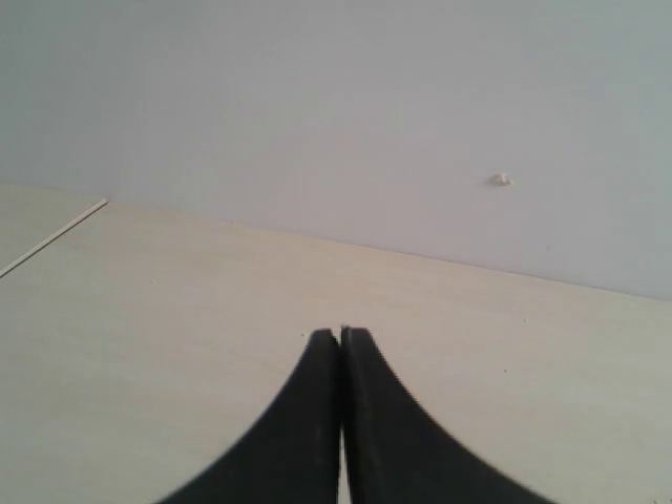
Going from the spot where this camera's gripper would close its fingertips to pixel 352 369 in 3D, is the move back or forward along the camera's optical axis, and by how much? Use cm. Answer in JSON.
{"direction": "back", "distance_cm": 2.5}

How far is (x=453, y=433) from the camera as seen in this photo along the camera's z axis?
424 millimetres

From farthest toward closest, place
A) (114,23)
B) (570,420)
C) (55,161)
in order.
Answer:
1. (55,161)
2. (114,23)
3. (570,420)

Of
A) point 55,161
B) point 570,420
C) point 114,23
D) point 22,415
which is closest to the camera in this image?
point 22,415

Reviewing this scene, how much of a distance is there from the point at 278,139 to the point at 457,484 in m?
0.612

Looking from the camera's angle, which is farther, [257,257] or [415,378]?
[257,257]

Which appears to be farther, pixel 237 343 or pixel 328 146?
pixel 328 146

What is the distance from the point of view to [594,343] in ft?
1.895

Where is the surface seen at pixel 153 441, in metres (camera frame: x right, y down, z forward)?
(-0.130, 0.153, 0.376)

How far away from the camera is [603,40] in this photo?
0.545 m

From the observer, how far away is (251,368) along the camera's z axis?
461mm

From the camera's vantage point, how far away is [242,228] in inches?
28.22

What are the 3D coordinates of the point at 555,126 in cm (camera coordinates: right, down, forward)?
(25.5, -11.7, 59.8)

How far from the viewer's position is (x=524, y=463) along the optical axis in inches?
16.02

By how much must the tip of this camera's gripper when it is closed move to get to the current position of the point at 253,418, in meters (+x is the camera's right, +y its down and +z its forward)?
(-0.065, 0.117, 0.289)

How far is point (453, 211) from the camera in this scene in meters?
0.671

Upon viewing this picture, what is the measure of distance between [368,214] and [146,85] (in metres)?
0.321

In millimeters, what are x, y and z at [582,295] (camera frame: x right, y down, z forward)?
(323, 87, 679)

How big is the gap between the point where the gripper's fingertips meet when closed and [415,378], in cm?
38.2

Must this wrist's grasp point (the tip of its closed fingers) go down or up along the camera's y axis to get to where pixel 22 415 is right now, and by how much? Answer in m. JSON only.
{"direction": "down", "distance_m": 0.104}

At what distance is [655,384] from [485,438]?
0.735 ft

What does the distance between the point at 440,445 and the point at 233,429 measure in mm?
359

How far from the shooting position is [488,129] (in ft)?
2.000

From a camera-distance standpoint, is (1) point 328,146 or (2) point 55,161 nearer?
(1) point 328,146

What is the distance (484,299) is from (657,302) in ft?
0.829

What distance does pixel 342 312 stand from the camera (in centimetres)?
56.1

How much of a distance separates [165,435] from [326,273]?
293 mm
